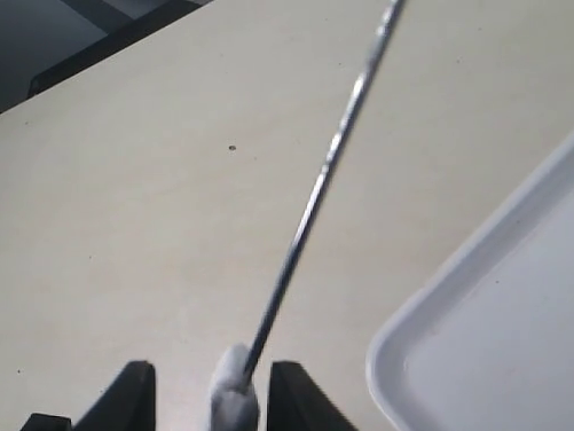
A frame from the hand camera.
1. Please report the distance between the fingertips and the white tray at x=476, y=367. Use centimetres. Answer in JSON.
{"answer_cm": 20.1}
